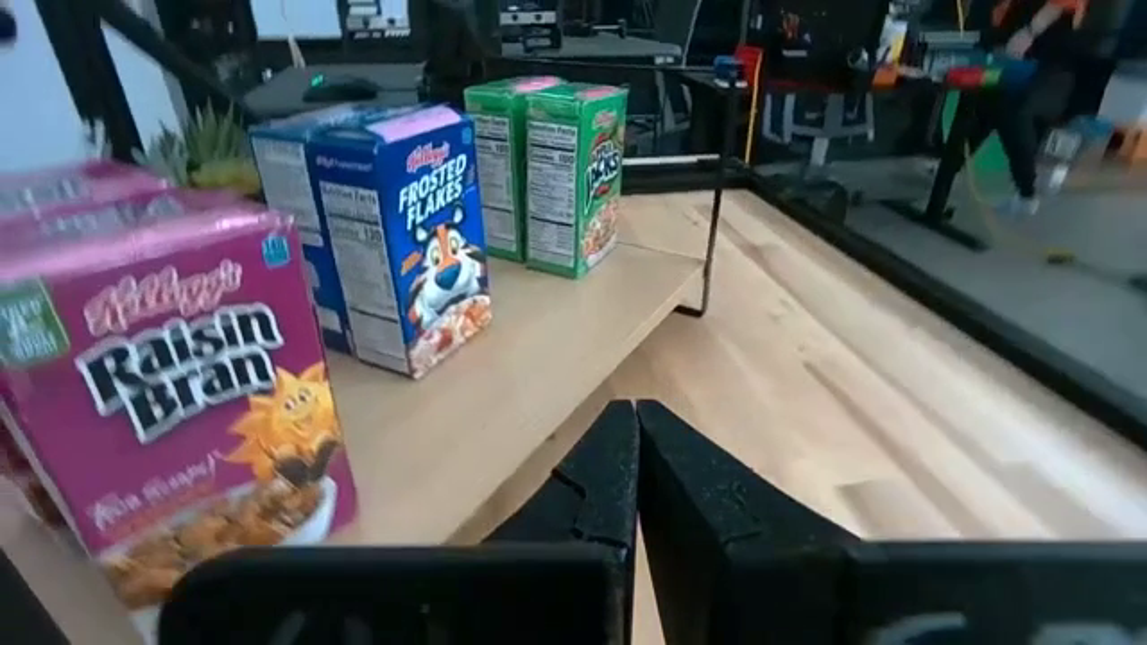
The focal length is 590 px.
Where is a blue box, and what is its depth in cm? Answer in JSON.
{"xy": [388, 160], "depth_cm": 25.5}
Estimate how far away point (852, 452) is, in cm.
32.9
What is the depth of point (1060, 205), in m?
3.34
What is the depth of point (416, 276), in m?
0.29
